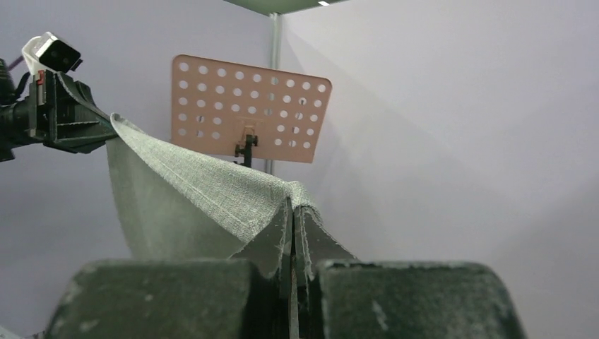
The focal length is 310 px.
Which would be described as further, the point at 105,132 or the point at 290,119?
the point at 290,119

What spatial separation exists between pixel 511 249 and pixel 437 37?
0.540m

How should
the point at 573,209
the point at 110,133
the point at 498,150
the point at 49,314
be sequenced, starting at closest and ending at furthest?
1. the point at 110,133
2. the point at 573,209
3. the point at 498,150
4. the point at 49,314

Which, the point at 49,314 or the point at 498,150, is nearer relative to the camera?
the point at 498,150

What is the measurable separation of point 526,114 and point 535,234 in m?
0.261

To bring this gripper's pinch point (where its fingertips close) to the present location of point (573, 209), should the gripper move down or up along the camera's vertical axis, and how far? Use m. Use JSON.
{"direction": "down", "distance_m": 0.062}

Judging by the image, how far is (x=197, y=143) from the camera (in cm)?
81.8

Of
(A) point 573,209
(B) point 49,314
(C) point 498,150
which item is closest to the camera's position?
(A) point 573,209

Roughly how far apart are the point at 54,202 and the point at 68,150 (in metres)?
0.454

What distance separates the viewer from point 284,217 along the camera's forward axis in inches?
4.53

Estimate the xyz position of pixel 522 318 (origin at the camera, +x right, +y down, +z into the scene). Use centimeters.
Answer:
(51.1, 33.7, 68.9)

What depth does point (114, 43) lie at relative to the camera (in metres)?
0.779

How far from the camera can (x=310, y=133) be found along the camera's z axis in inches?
34.54

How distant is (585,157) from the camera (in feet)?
1.965

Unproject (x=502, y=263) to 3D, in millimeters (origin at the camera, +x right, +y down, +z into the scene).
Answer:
(480, 218, 709)

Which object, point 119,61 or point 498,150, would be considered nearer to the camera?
point 498,150

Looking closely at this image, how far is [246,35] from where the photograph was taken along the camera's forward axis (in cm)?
106.4

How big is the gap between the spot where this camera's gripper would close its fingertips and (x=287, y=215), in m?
0.030

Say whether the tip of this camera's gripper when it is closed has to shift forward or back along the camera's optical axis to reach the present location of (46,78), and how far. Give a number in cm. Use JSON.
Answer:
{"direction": "forward", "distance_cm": 24.1}

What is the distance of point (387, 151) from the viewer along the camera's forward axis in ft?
2.915

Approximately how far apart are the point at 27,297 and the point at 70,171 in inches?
12.55

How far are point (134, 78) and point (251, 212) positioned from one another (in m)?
0.821

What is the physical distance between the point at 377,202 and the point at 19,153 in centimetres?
91.0

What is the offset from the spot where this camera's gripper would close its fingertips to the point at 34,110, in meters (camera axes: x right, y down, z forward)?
(-0.330, -0.093, 0.232)

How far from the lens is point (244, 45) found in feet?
3.493

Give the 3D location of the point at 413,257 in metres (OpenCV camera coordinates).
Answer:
(0.325, 0.244, 0.855)

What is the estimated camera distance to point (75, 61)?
44.5cm
